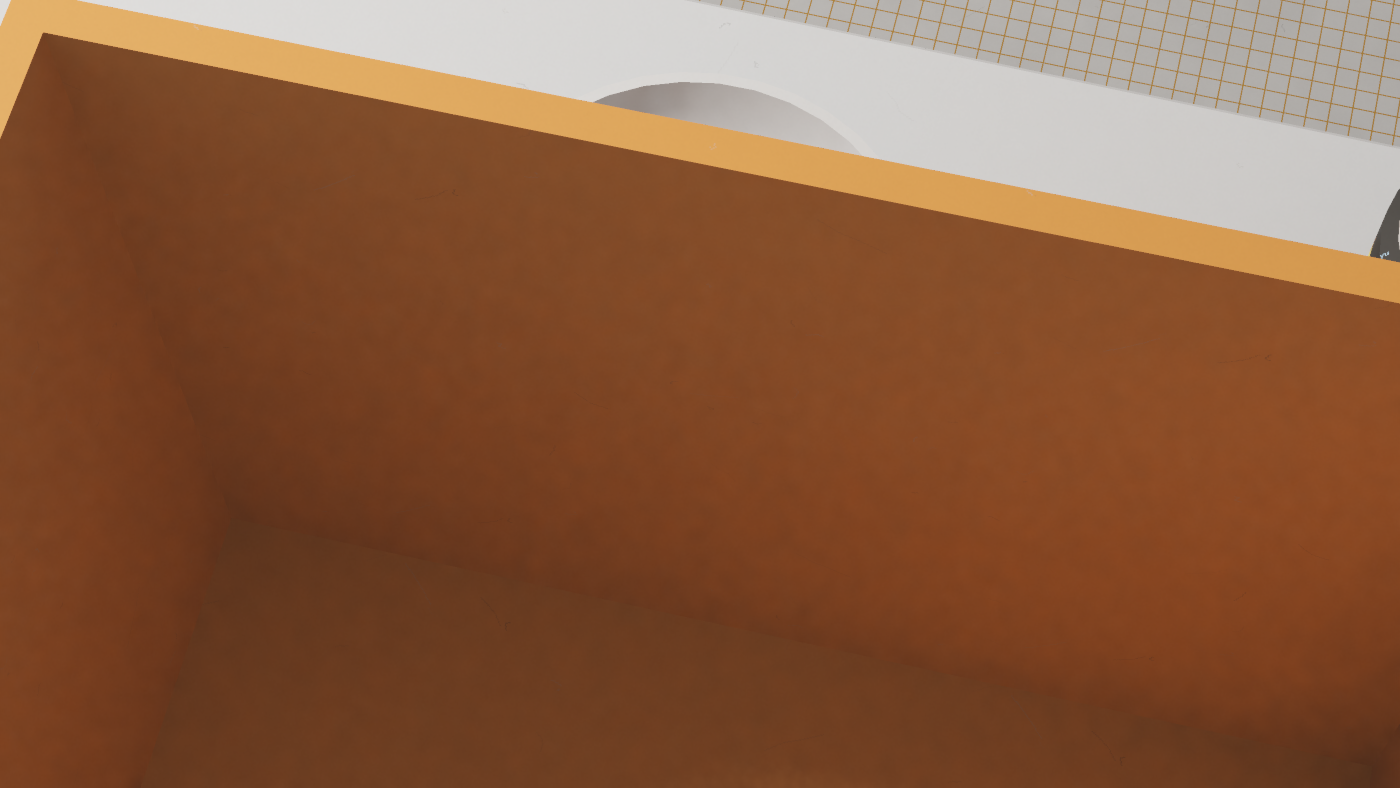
Of the spot at (626,102) and the spot at (73,700), the camera is farther from the spot at (626,102).
Of the spot at (529,471) and the spot at (1388,47), the camera is farther from the spot at (1388,47).
Of the spot at (954,572) and the spot at (816,169), the camera is farther from the spot at (954,572).
In this image, the depth of the spot at (832,144) is roughly 71.4 cm.
The distance separating the spot at (626,102) and the spot at (1388,47) is roughly 106.1 cm.
